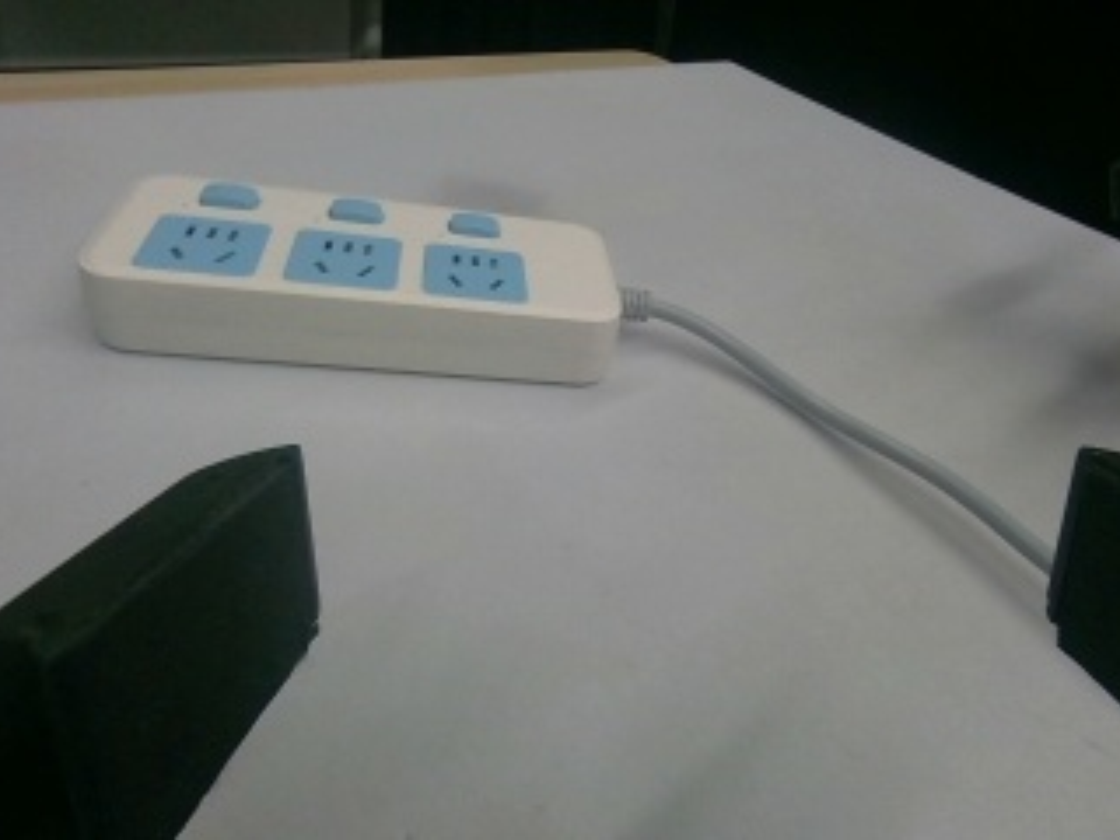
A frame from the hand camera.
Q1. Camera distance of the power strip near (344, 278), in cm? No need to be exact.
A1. about 24 cm

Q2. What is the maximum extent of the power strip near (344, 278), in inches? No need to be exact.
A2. about 6 in

